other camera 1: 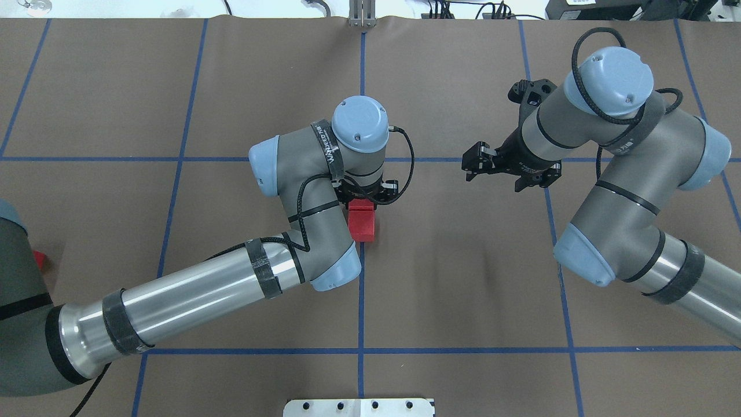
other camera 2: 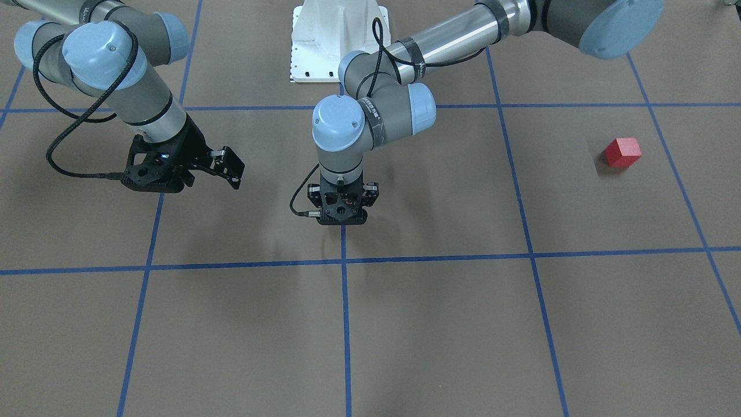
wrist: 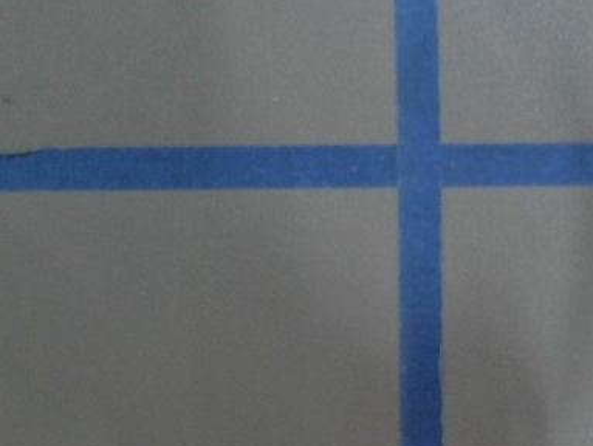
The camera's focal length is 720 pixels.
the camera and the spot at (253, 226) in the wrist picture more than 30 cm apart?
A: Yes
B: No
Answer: B
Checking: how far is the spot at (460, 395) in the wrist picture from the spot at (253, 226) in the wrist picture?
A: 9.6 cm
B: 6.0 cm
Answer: B
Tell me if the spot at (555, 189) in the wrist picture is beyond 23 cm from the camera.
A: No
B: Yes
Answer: A
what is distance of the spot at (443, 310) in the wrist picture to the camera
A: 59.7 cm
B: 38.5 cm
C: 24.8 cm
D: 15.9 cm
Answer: D
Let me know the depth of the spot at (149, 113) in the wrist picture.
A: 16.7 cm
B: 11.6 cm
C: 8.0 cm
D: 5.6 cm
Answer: A
